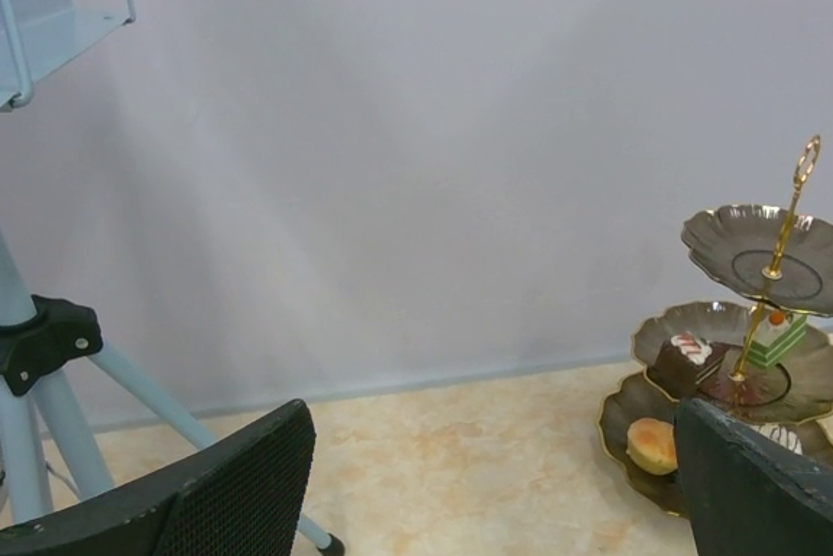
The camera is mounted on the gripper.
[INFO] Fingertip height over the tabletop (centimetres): 39
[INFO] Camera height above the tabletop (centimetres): 49
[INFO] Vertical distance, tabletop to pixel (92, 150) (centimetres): 30
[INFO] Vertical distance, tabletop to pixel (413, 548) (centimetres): 0
